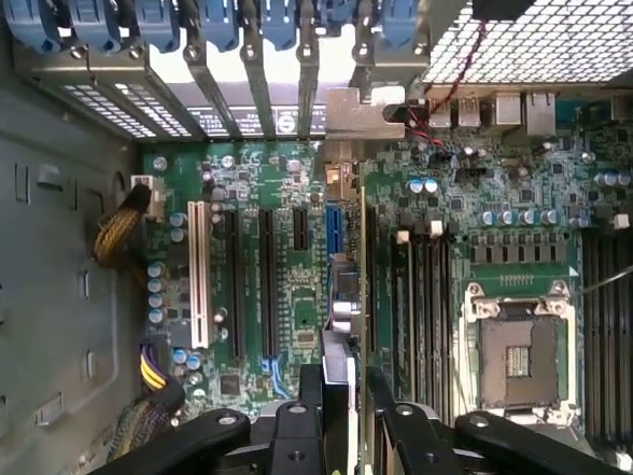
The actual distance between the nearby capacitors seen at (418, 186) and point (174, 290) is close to 16.0 centimetres.
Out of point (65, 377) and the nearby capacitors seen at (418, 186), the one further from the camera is the nearby capacitors seen at (418, 186).
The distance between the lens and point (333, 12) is 14.5 centimetres.
